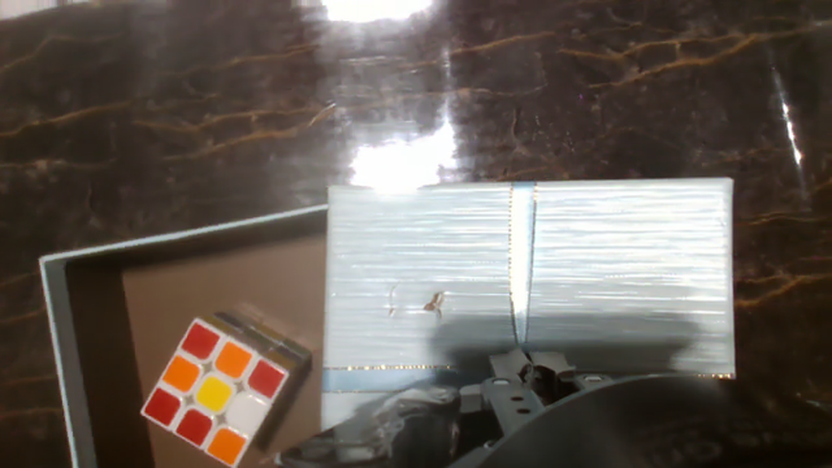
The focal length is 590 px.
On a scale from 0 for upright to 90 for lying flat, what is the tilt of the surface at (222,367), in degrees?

roughly 89°

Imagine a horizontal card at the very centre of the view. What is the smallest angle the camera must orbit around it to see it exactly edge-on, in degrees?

roughly 88°

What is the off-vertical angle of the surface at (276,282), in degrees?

roughly 89°

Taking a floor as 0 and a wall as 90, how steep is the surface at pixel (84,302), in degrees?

roughly 90°

